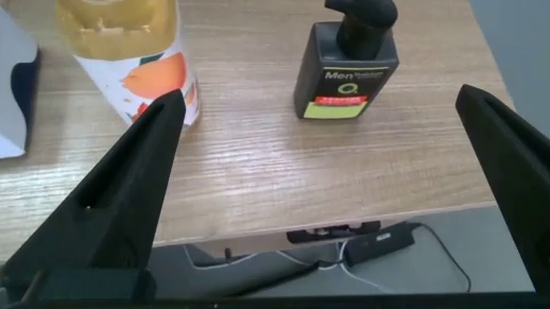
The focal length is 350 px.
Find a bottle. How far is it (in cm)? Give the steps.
Position in the image: (119, 21)
Edge pixels: (67, 38), (177, 8)
Apparent size = sqrt((177 - 67)**2 + (38 - 8)**2) = 114 px
True size ~ 5.9 cm
Distance from the camera = focal length * true size / apparent size = 350 * 5.9 / 114 = 18.1 cm
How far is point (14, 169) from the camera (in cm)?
27.4
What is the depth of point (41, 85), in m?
0.306
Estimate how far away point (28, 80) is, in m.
0.294
